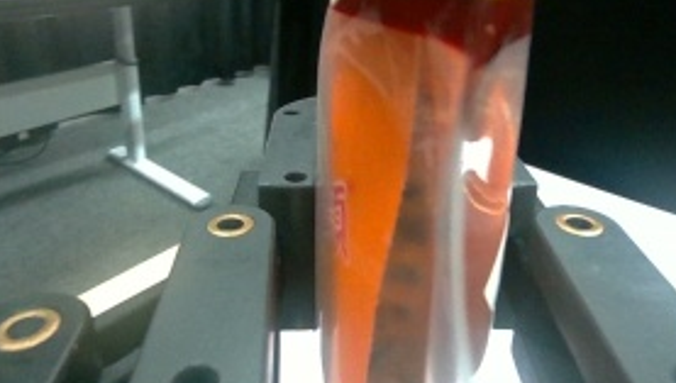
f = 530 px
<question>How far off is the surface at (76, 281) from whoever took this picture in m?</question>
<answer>1.40 meters</answer>
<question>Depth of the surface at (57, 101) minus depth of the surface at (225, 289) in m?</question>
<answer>1.57 meters</answer>
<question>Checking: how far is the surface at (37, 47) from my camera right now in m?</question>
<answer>1.87 meters</answer>
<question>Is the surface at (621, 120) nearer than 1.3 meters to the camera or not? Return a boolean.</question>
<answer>true</answer>
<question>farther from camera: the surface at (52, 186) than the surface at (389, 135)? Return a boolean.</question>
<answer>true</answer>
